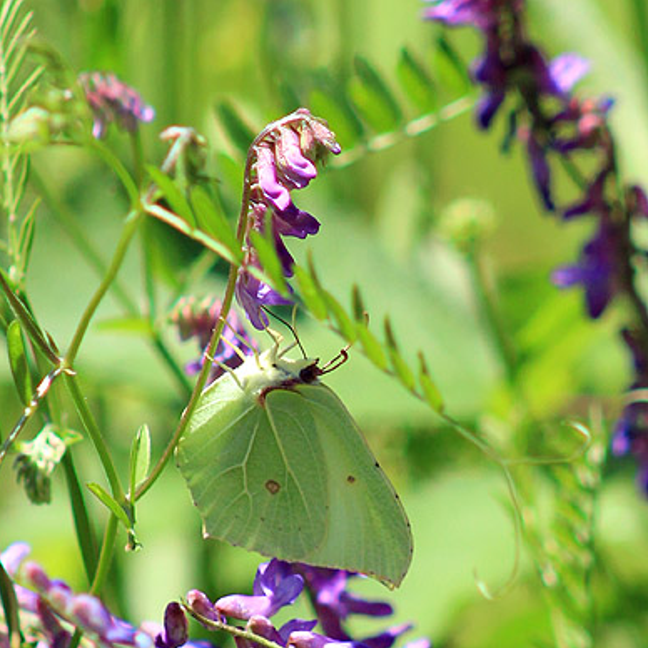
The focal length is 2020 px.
distance from camera to the pale green butterfly at column 291, row 471, in centimetres? No need to be exact. Answer in JSON. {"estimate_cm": 28}
Is the surface at column 577, row 521 or is the surface at column 264, row 530 the farther one from the camera? Answer in JSON. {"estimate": "surface at column 577, row 521"}
Could you work out the distance between the pale green butterfly at column 291, row 471 and the surface at column 577, row 521, in centimetres? No need to be exact. Answer in JSON. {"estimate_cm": 7}
If I'm looking through this camera, how far away is the surface at column 268, row 430, in centimetres? No need to be exact. Answer in JSON. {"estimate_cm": 28}
Less than 46 centimeters from the camera: is that where the surface at column 269, row 458 is? Answer in JSON. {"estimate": true}
